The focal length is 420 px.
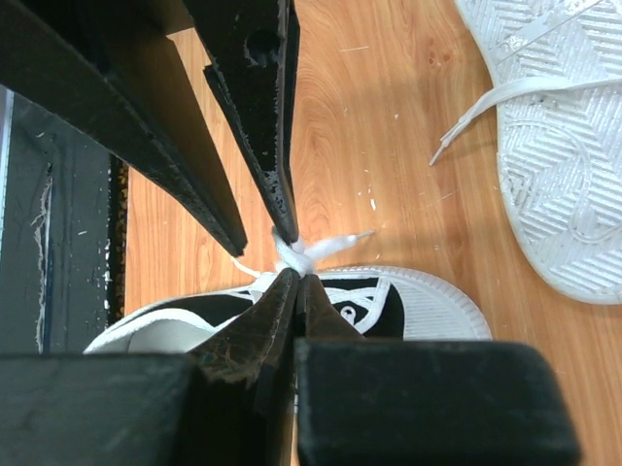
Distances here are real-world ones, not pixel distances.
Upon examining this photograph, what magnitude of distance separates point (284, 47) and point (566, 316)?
0.819ft

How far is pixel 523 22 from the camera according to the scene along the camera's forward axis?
23.1 centimetres

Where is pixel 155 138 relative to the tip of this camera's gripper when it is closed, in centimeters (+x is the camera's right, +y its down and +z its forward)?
(-3.4, -4.0, -4.7)

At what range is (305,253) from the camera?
0.492 feet

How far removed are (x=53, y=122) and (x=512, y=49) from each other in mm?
405

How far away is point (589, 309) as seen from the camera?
0.251 m

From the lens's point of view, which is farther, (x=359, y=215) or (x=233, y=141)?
(x=233, y=141)

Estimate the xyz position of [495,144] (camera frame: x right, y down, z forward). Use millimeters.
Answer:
(129, -62, 288)

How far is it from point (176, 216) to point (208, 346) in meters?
0.282

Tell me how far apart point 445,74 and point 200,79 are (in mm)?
210

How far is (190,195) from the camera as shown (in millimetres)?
121

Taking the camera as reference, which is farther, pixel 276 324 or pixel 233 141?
pixel 233 141

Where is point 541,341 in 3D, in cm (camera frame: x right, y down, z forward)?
(14.3, 6.7, 25.5)

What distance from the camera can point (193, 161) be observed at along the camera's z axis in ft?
0.399

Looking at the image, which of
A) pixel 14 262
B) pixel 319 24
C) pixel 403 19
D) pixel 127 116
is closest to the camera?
pixel 127 116

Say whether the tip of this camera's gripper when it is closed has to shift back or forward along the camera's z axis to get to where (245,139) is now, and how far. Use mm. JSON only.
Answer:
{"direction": "back", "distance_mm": 41}

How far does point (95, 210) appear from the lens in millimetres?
374

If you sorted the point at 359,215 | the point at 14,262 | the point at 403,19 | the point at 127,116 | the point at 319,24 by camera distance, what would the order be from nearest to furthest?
the point at 127,116, the point at 359,215, the point at 403,19, the point at 319,24, the point at 14,262

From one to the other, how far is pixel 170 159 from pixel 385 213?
211 millimetres

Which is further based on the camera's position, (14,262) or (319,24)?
(14,262)

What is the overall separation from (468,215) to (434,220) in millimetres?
23

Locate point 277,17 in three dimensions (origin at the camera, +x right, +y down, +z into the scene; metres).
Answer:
(-0.007, -0.042, 0.081)

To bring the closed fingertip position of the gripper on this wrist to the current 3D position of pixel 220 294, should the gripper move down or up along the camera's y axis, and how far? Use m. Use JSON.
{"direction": "down", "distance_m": 0.022}

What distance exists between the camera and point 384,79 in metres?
0.322

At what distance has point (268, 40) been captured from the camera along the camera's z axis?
86mm

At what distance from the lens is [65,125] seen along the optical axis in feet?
1.321

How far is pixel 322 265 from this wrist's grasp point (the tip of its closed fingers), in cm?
15.5
